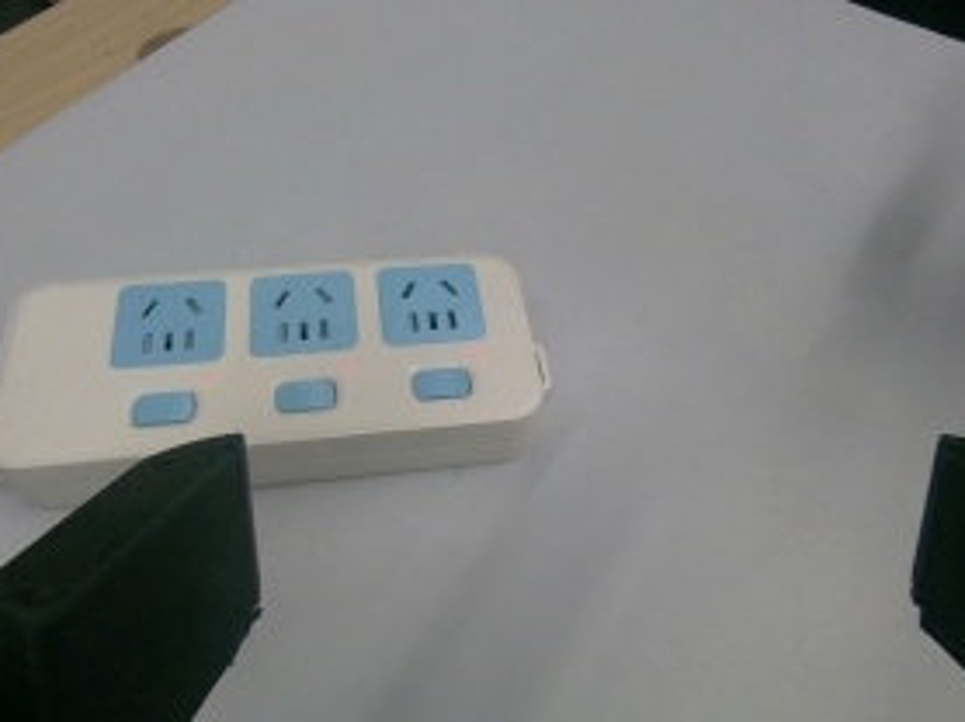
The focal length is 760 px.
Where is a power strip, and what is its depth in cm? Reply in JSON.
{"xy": [366, 366], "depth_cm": 24.2}
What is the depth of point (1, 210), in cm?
30.1
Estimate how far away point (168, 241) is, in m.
0.30
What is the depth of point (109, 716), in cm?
6.7
